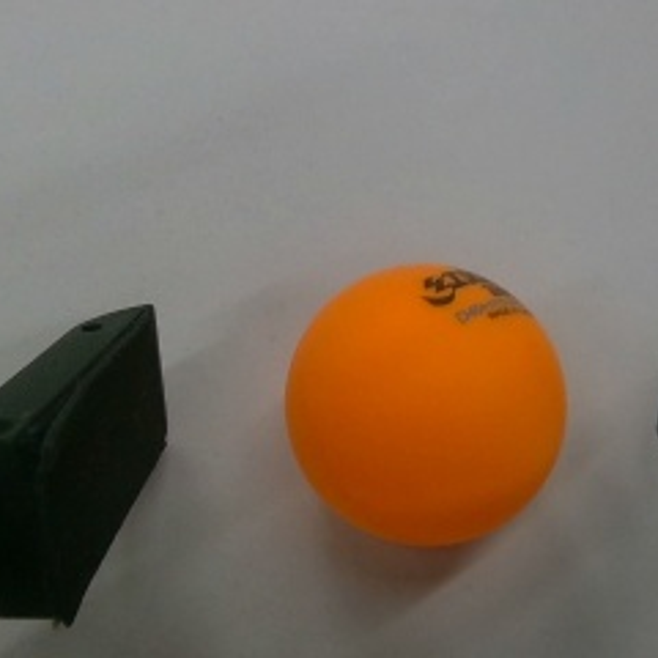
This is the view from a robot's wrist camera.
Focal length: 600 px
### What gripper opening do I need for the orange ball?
3.9 centimetres

